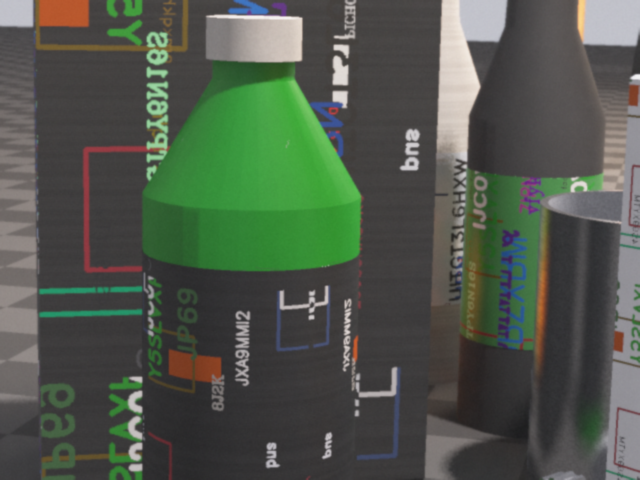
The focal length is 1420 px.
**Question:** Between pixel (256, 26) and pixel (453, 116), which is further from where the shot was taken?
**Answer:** Pixel (453, 116) sits farther back.

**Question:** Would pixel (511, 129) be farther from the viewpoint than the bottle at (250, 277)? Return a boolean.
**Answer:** true

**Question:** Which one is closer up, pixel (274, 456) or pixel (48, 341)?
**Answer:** Looks like pixel (274, 456).

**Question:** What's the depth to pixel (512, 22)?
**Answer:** Depth: 24.1 in.

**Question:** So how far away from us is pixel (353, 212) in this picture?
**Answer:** Looks like 17.5 in.

